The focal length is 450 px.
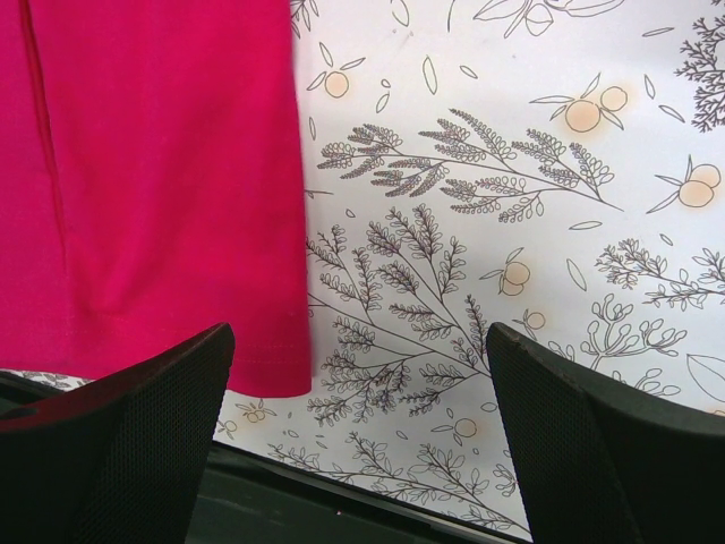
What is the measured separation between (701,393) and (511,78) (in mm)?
139

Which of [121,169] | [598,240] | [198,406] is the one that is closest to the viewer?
[198,406]

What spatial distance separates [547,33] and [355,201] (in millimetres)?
89

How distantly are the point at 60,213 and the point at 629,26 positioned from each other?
0.233 metres

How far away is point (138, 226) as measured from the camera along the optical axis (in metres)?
0.187

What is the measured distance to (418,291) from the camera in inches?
7.05

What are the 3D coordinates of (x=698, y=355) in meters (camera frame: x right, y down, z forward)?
(0.126, 0.029, 0.165)

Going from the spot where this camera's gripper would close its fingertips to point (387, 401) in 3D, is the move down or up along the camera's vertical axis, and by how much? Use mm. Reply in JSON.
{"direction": "down", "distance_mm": 35}

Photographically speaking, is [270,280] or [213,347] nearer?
[213,347]

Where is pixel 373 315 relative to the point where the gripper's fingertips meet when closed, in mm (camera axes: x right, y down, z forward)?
(6, -3, 36)

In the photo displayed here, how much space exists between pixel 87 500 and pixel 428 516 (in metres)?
0.168

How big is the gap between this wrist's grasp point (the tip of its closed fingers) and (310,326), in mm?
46

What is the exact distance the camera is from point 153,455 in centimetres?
9.4

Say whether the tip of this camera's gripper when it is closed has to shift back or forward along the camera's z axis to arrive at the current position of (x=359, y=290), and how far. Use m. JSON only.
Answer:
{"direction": "forward", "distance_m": 0.034}

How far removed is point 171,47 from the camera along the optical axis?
0.561ft

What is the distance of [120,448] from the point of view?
0.082 metres

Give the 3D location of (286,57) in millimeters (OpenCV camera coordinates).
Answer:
(-29, -83, 166)

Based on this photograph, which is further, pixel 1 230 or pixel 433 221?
pixel 1 230

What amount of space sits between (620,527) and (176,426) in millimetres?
93

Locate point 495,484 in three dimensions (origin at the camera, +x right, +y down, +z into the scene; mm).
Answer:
(58, 90, 192)

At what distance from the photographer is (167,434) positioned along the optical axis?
0.328 feet

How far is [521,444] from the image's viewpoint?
0.118 m

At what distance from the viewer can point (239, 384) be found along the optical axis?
193 mm

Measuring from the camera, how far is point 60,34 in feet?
0.578

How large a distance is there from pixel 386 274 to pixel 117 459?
4.66 inches

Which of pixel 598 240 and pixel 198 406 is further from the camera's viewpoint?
pixel 598 240

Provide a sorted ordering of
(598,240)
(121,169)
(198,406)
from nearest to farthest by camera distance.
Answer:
(198,406) < (598,240) < (121,169)
